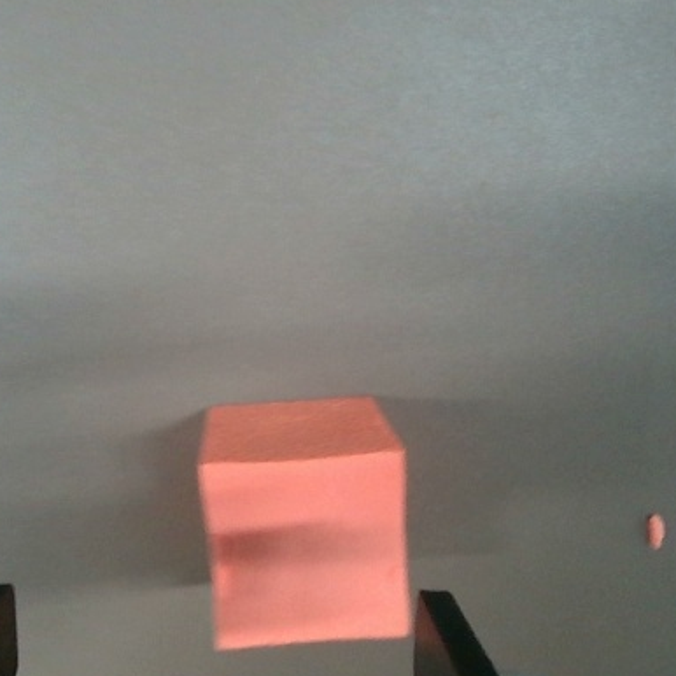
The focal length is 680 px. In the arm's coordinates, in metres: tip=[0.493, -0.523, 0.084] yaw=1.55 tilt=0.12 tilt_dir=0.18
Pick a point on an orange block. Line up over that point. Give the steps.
Orange block: at (302, 519)
Where the gripper would land: (220, 570)
Error right in the picture ~ 0.023 m
Error up in the picture ~ 0.015 m
Picture right, in the arm's axes = (cos(yaw), sin(yaw)) = (cos(1.55), sin(1.55)) = (0.021, 1.000)
Picture up, in the arm's axes = (-sin(yaw), cos(yaw)) = (-1.000, 0.021)
Move = error right * picture right + error up * picture up = 0.023 * (0.021, 1.000) + 0.015 * (-1.000, 0.021) = (-0.015, 0.023) m
New position = tip + move = (0.493, -0.523) + (-0.015, 0.023) = (0.478, -0.500) m
Distance to move = sqrt((-0.015)**2 + 0.023**2) = 0.027 m
Lined up already (within 0.02 m)? 0.027 >= 0.02, so no
